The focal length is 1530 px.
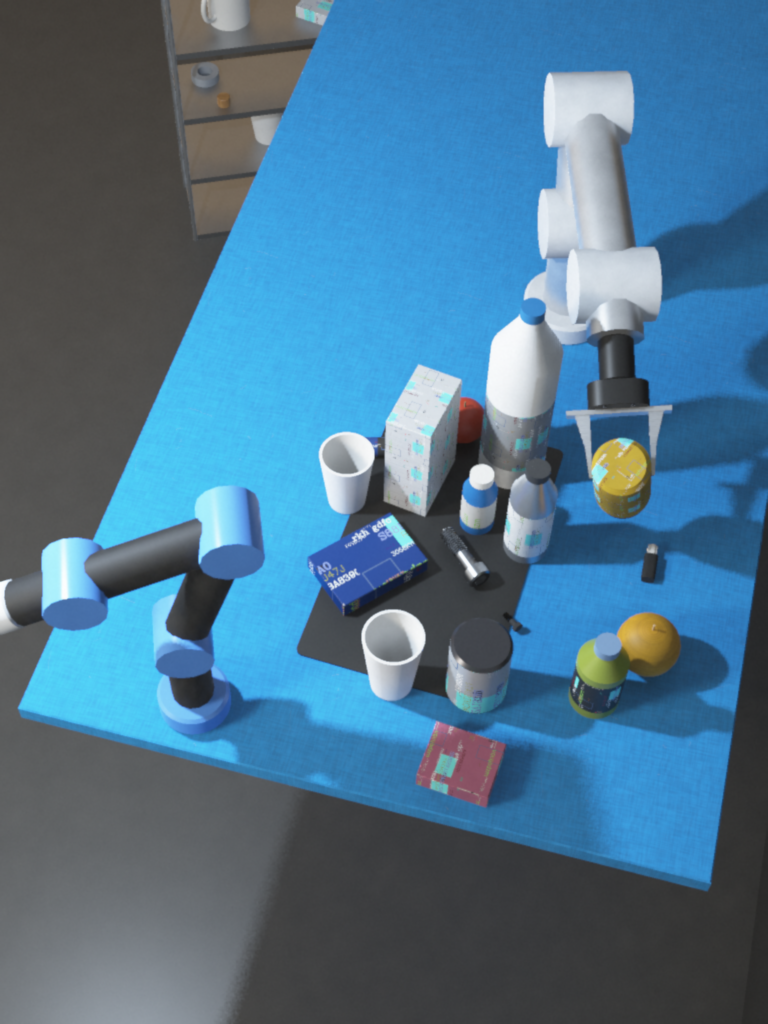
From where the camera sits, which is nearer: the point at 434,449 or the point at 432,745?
the point at 432,745

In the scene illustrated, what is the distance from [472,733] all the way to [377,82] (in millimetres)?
1189

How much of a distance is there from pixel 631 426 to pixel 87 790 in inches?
48.42

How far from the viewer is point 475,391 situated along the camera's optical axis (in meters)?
2.131

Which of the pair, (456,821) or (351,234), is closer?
(456,821)

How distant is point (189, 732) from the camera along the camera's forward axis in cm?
181.9

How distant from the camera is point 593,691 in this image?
1.793 m

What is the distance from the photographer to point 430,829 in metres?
2.688

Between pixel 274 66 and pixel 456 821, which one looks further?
pixel 274 66

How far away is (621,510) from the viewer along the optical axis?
1.844 metres

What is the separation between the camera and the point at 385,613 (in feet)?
5.892

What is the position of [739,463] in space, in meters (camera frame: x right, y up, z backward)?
(0.481, 0.066, -2.068)

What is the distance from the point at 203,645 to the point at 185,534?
19.0cm

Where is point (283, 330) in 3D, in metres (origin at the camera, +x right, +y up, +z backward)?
(-0.144, 0.260, -2.188)

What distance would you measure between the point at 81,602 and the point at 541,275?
37.93 inches

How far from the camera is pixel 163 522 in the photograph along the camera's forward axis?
1.998 meters

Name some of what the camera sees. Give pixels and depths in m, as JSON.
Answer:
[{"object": "bottle", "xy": [530, 514], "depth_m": 1.876}]

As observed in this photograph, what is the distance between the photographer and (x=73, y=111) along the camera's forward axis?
12.205 feet
